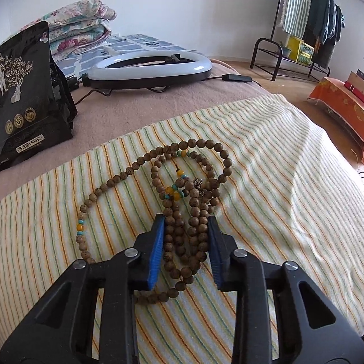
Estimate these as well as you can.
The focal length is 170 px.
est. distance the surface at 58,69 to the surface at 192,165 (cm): 19.5
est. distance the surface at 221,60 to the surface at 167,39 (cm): 65.2
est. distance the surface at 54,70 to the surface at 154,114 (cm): 13.9
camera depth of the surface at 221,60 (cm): 146.0
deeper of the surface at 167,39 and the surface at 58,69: surface at 167,39
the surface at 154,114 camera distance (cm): 20.0
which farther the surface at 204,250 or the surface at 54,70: surface at 54,70
